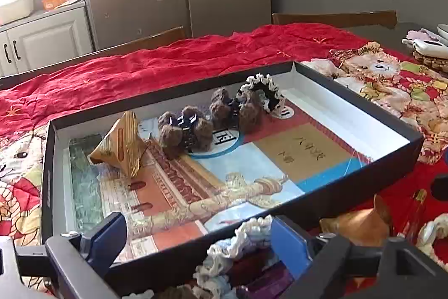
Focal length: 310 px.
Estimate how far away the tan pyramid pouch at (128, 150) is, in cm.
28.8
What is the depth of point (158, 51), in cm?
57.1
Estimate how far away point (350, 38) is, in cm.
57.7
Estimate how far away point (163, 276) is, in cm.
18.0
